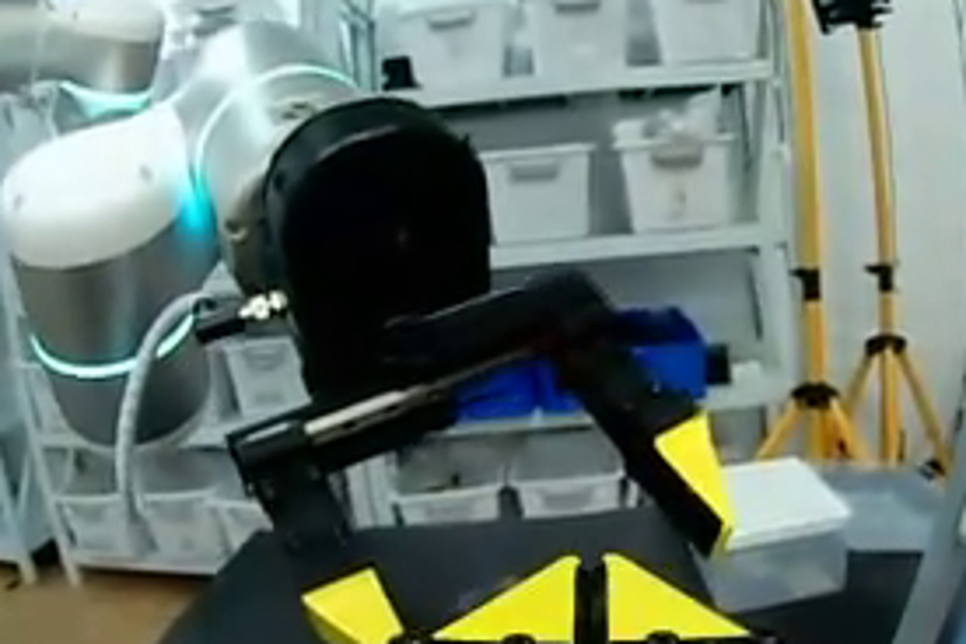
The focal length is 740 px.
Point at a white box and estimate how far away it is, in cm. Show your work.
Location: (537, 187)
Edge pixels: (535, 147), (543, 238)
Size in pixels = sqrt((543 - 535)^2 + (238 - 147)^2) = 91 px
True size: about 22.6 cm
Depth = focal length * true size / size in pixels = 740 * 22.6 / 91 = 183.8 cm
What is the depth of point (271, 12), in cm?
187.0
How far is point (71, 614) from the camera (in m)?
1.705
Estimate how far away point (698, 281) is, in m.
2.383
